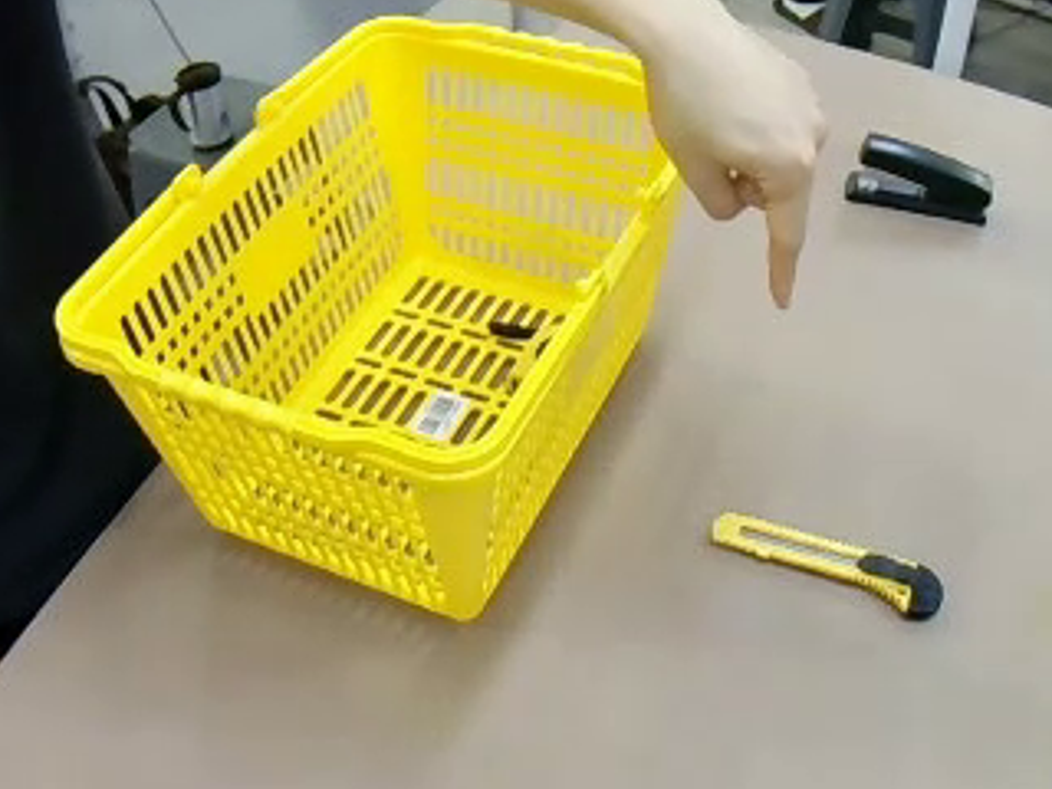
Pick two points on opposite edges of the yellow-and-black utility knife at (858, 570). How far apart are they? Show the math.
True size ≈ 14.6 cm
Edges: (717, 517), (942, 602)
Size in the image = sqrt((942 - 717)^2 + (602 - 517)^2) = 241 px
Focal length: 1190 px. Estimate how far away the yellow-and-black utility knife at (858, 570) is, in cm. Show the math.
Distance = focal length * true size / size in the image = 1190 * 14.6 / 241 = 72.1 cm
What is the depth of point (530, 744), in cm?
63.6
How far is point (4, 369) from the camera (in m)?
0.694
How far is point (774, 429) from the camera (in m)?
0.780
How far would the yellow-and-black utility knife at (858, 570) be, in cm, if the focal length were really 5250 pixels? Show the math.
Distance = focal length * true size / size in the image = 5250 * 14.6 / 241 = 318.0 cm
